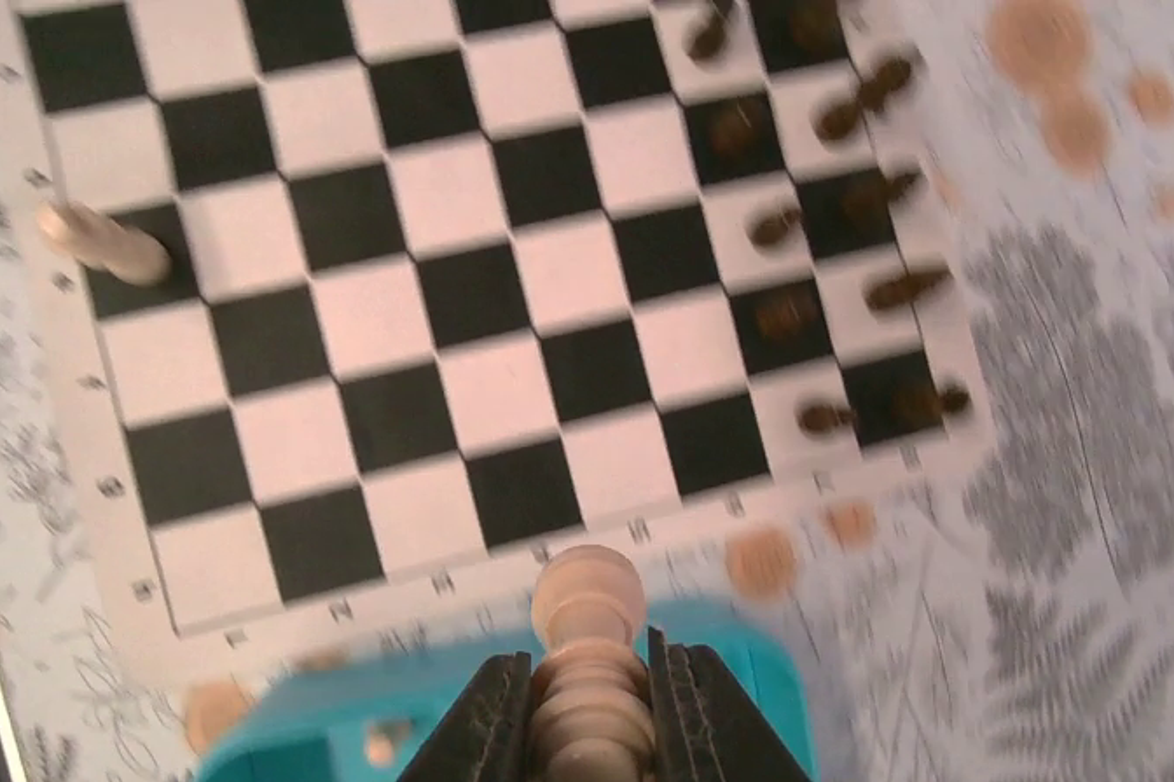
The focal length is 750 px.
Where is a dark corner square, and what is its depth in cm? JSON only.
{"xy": [81, 42], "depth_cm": 26.1}
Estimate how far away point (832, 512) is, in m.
0.290
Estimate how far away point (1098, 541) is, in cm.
30.3
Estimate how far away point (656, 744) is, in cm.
6.7
